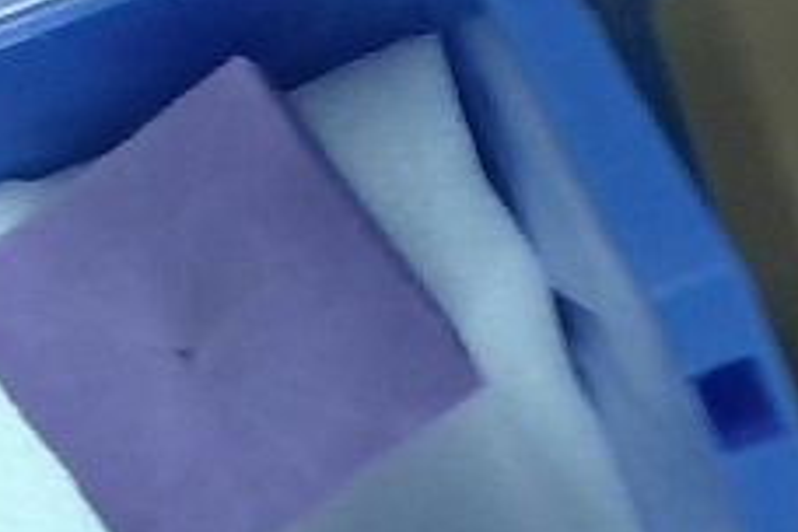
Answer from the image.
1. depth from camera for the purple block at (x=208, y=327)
I'd estimate 9.3 in.
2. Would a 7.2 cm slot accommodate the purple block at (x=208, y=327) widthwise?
Yep.
